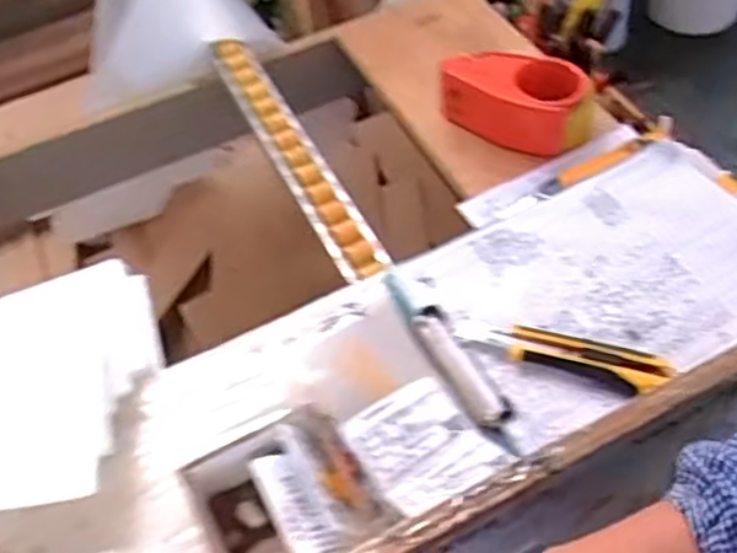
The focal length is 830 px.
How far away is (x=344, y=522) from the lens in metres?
0.526

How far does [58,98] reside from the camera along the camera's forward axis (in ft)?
6.547

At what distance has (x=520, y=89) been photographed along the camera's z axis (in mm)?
837

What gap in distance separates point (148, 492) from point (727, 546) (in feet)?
1.318

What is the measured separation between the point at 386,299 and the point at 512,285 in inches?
4.33

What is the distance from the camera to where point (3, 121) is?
201.7cm

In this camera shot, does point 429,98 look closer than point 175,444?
No

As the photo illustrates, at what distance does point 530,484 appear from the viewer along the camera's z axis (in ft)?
1.692

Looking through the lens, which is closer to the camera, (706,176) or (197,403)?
(197,403)

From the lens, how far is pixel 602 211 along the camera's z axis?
723 millimetres

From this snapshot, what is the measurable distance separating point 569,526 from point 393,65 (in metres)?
0.574

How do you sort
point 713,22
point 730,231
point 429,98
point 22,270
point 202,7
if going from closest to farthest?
1. point 730,231
2. point 429,98
3. point 202,7
4. point 22,270
5. point 713,22

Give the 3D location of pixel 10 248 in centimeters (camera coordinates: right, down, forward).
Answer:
(-63.8, -4.9, 151.4)

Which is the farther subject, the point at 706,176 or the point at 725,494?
the point at 706,176

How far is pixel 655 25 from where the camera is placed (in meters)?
2.281

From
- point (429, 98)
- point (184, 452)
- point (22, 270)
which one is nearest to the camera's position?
point (184, 452)

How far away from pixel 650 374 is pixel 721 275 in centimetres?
12.8

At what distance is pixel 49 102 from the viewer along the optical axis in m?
2.014

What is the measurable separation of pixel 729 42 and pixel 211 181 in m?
1.470

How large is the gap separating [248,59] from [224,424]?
0.481 m

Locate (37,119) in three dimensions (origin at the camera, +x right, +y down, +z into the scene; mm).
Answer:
(-776, -368, 1986)

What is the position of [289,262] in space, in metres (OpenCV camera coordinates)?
(-0.156, -0.028, 1.645)

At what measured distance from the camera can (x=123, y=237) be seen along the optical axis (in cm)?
154.2
